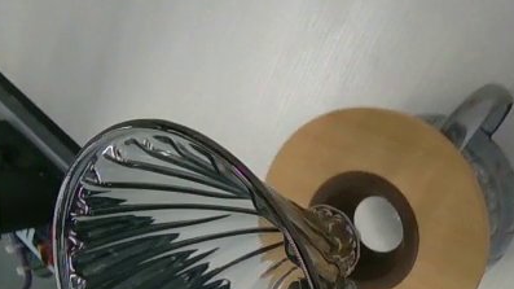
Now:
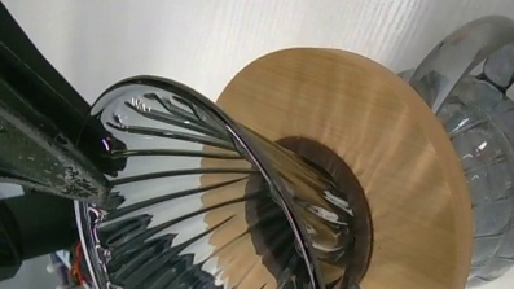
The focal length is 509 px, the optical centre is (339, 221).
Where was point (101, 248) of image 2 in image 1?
moved
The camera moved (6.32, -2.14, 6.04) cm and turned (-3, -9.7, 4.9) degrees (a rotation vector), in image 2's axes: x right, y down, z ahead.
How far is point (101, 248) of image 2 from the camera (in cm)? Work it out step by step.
Same point in image 1: it moved, so can't triangulate
Depth by eye ≈ 18.1 cm
